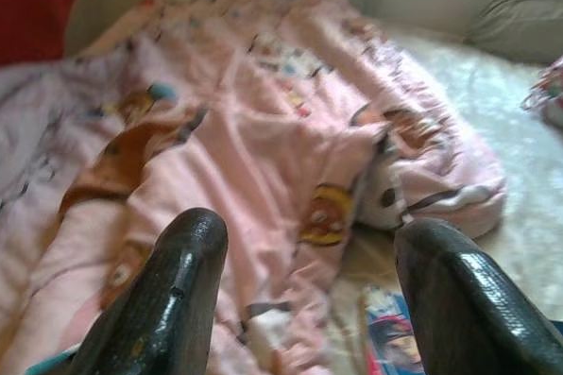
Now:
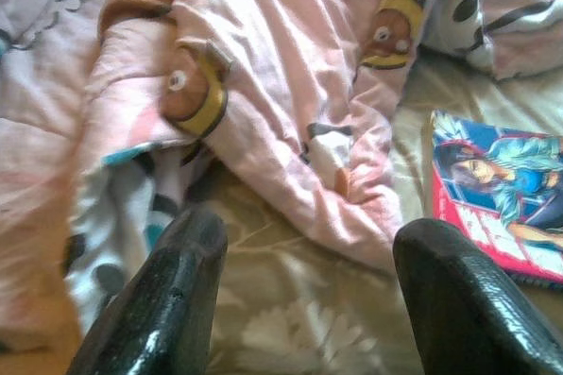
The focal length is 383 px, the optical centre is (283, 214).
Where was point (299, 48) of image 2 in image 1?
[242, 232]
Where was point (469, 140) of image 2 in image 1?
[401, 315]
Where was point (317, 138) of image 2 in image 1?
[255, 318]
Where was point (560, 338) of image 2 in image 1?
on the gripper
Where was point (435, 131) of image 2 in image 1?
[369, 308]
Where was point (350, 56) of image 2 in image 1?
[291, 233]
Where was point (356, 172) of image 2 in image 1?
[291, 352]
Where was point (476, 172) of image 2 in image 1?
[409, 350]
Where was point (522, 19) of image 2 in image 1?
[437, 203]
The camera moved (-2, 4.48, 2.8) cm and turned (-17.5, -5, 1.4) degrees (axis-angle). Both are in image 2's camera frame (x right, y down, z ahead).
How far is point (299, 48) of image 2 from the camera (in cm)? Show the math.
In image 1: (242, 232)
Lens distortion: small
With the camera's turn undone = (242, 232) rotated by (17.5, 5, -1.4) degrees = (274, 114)
Parallax in y = 114 - 48 = 66 px
Pixels from centre = 114 - 214 = -100 px
Depth = (focal length * move down - pixels from centre * move ahead) / parallax = (383 * 4.48 - (-100) * 2.8) / 66 = (1715.84 - (-280)) / 66 = 1995.84 / 66 = 30.2 cm
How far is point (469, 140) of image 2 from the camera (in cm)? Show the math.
In image 1: (401, 315)
Lens distortion: small
With the camera's turn undone = (401, 315) rotated by (17.5, 5, -1.4) degrees = (436, 194)
Parallax in y = 194 - 140 = 54 px
Pixels from centre = 194 - 214 = -20 px
Depth = (focal length * move down - pixels from centre * move ahead) / parallax = (383 * 4.48 - (-20) * 2.8) / 54 = (1715.84 - (-56)) / 54 = 1771.84 / 54 = 32.8 cm
